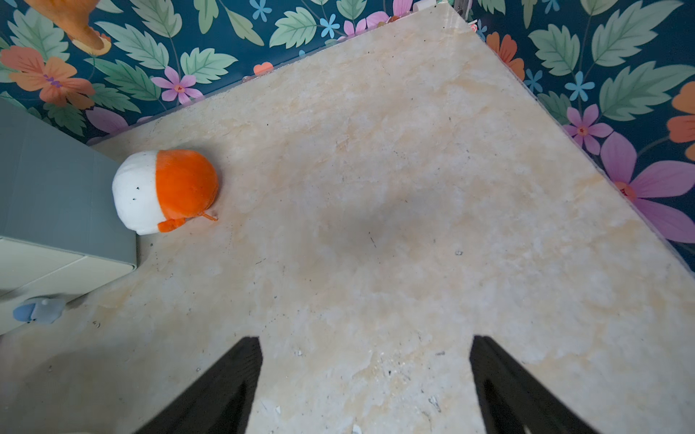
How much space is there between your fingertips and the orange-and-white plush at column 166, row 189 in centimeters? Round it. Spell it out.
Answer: Twenty-six centimetres
